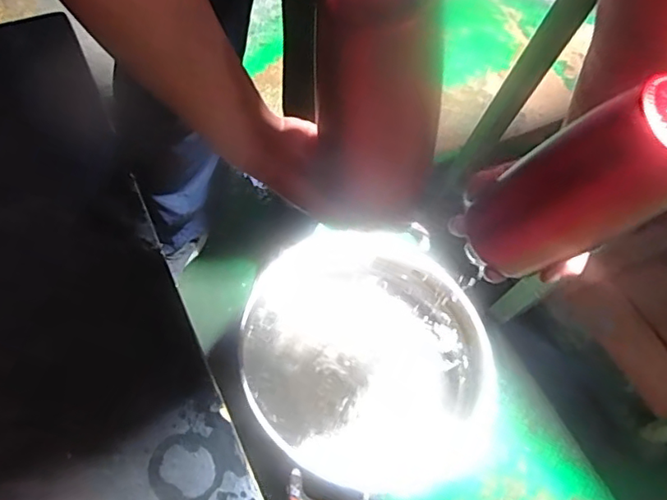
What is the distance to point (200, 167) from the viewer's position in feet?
2.46

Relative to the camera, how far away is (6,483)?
0.49m

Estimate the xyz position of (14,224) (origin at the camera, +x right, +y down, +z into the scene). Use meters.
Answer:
(-0.388, -0.031, 0.626)

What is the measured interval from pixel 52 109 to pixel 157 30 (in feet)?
1.45

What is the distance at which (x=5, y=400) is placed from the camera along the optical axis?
1.710 feet

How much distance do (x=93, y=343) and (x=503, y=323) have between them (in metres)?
0.70

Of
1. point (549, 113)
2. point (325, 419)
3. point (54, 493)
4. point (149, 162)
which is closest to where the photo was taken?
point (54, 493)

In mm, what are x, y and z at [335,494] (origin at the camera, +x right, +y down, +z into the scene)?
(-2, 292, 677)

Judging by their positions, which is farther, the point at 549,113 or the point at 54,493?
the point at 549,113

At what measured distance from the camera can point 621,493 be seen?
0.95 metres

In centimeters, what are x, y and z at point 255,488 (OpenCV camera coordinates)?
(-7.9, 23.2, 54.0)

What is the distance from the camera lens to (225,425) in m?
0.56

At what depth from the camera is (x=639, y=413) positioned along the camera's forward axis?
0.96 meters

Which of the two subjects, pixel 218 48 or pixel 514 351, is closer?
pixel 218 48

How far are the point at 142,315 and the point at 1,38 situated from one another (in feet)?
1.53

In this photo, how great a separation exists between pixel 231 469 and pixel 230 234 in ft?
1.84

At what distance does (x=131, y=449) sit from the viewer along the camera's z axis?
53.3cm

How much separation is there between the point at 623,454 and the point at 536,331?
0.22 m

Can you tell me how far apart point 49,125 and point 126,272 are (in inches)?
9.77

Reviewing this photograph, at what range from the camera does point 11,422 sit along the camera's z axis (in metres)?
0.51

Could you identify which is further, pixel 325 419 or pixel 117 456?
pixel 325 419

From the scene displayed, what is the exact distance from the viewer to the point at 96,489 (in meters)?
0.51

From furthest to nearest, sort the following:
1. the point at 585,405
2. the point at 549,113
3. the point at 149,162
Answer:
the point at 549,113 → the point at 585,405 → the point at 149,162
